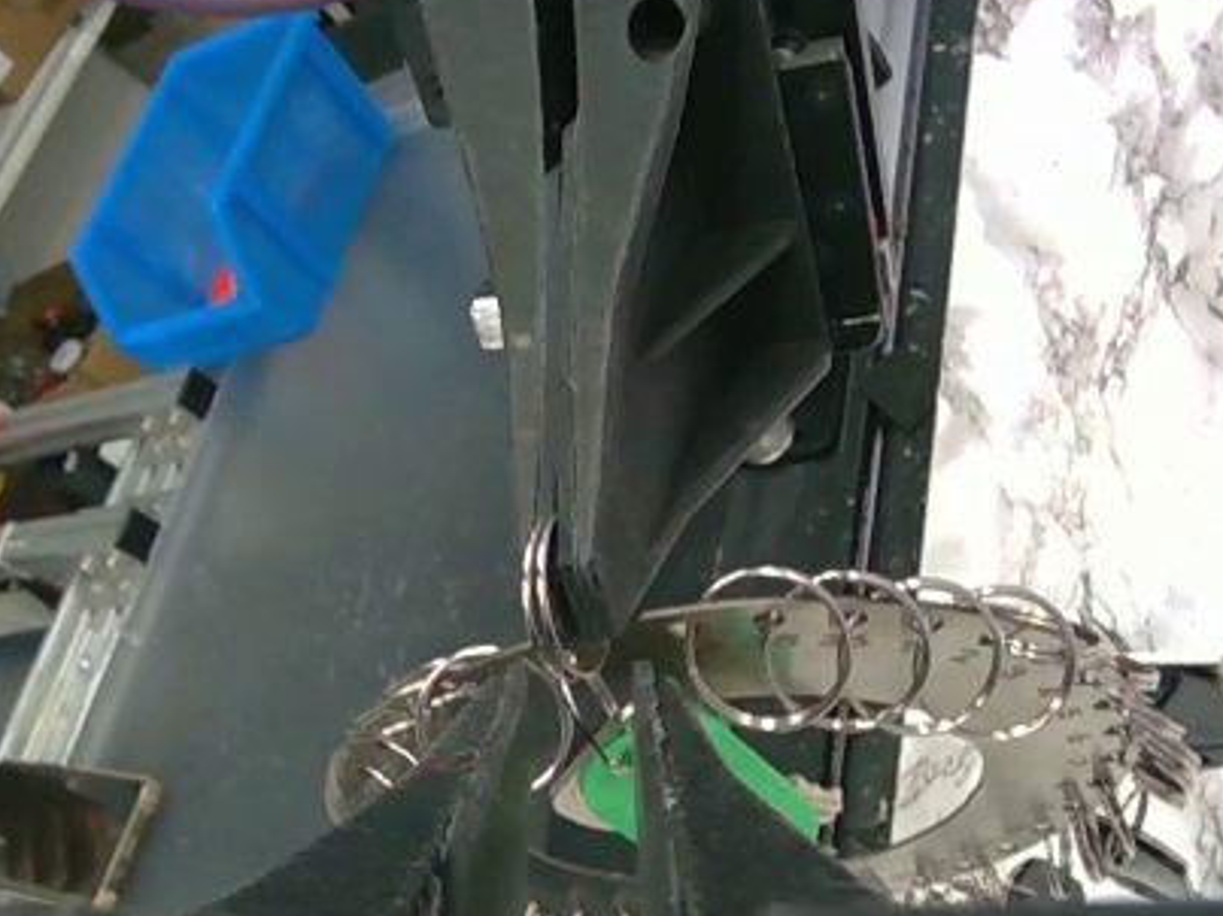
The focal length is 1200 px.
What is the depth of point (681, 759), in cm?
11.1
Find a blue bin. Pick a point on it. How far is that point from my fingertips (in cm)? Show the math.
Where the fingertips would meet: pixel (584, 701), depth: about 14.9 cm
Blue bin: pixel (223, 219), depth: about 75.0 cm
Forward = object depth - fingertip depth = 75.0 - 14.9 = 60.1 cm
Right of the fingertips: about -25.3 cm
Down from the fingertips: about -22.4 cm
Straight-line distance = sqrt(forward^2 + right^2 + down^2) = sqrt(60.1^2 + (-25.3)^2 + (-22.4)^2) = 68.9 cm
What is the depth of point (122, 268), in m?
0.852
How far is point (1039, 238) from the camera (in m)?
0.542
